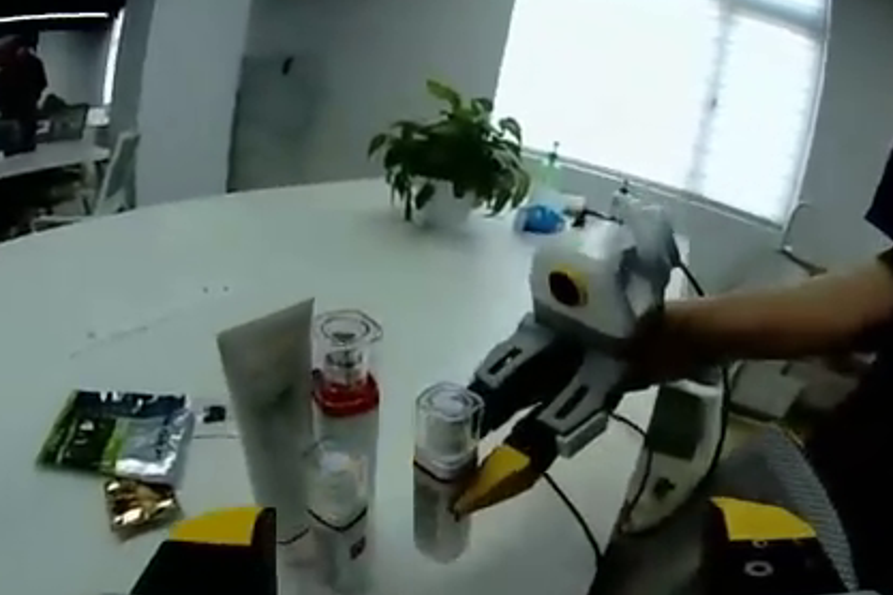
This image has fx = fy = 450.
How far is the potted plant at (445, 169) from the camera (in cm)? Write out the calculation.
True size ~ 31.2 cm
Opposite edges: (404, 213), (493, 120)
Size in the image = sqrt((493 - 404)**2 + (213 - 120)**2) = 129 px
Distance = focal length * true size / size in the image = 450 * 31.2 / 129 = 108.8 cm
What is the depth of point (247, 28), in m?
3.069
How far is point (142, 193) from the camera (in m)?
2.152
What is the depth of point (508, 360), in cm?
29.1
